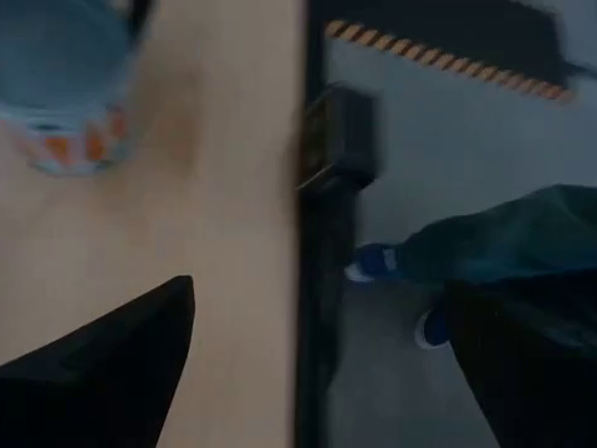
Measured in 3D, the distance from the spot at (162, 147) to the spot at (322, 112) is 3.5 inches.
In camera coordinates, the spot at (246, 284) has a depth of 8.4 inches.
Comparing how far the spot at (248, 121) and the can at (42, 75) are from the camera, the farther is the spot at (248, 121).
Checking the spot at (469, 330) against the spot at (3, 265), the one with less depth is the spot at (469, 330).
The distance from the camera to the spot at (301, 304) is 8.7 inches.
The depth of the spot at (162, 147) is 8.6 inches.
